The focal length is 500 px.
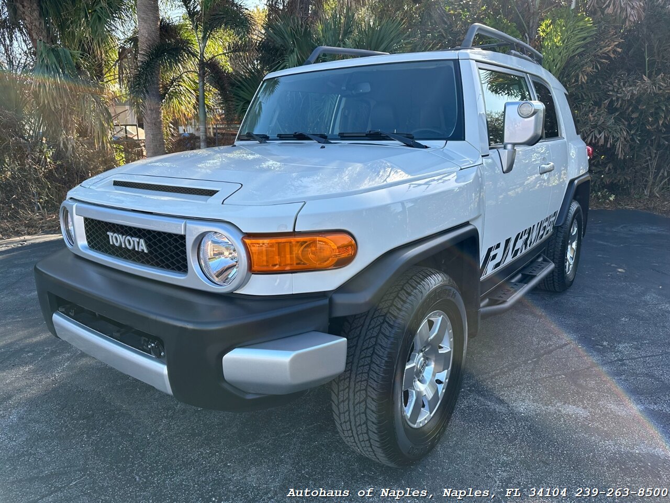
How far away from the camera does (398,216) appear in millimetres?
2014

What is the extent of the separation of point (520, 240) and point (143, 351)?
8.23ft

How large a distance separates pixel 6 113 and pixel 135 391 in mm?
6719

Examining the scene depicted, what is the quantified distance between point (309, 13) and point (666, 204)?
793cm

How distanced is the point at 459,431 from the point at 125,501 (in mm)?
1587

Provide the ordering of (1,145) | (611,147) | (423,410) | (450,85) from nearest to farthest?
(423,410)
(450,85)
(1,145)
(611,147)

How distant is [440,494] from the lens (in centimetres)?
211

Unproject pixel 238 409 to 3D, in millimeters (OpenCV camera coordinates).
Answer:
(-361, 591, 1855)

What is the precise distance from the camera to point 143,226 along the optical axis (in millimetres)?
2020

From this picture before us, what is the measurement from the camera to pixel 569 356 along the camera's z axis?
11.2ft

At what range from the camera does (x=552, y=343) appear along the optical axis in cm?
361

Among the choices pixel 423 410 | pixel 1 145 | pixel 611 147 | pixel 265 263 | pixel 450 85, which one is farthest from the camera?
pixel 611 147

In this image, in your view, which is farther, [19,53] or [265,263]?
[19,53]

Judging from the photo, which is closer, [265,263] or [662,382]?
[265,263]

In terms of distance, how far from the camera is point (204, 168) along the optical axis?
2.33 m

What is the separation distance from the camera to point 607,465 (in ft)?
7.45

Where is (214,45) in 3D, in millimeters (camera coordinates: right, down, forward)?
(-2670, -4578, 11039)

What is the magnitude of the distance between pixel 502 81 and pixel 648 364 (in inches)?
82.3

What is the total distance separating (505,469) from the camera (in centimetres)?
225

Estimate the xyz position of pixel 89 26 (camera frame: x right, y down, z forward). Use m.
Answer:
(-4.36, -4.00, 8.84)

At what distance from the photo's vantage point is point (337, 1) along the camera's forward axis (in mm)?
10461

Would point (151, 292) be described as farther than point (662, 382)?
No

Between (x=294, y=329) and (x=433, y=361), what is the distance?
0.93m
